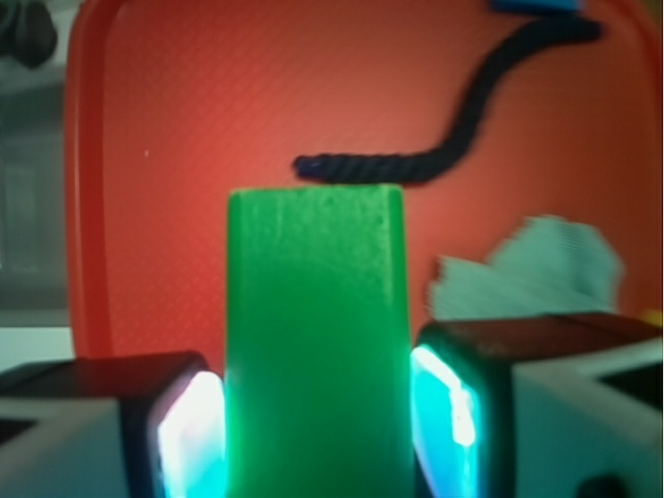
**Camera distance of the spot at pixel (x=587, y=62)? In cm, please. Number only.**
20

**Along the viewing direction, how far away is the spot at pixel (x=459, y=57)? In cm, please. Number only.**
20

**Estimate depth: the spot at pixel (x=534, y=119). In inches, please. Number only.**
8

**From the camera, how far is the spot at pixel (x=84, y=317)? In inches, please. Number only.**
8

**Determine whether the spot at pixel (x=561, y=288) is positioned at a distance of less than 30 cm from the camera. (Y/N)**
Y

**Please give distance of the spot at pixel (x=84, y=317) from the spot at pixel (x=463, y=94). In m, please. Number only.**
0.27

